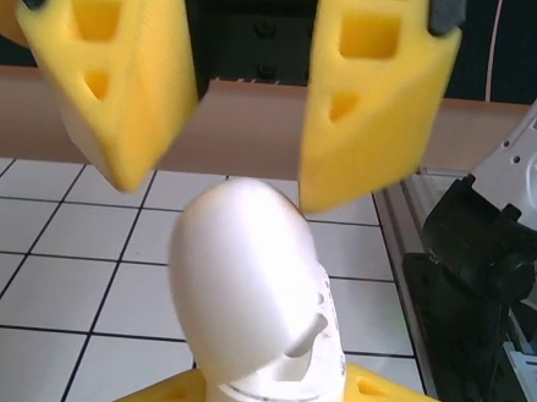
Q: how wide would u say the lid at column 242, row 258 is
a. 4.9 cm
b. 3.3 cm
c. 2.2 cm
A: c. 2.2 cm
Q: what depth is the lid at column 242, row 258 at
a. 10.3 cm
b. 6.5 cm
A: b. 6.5 cm
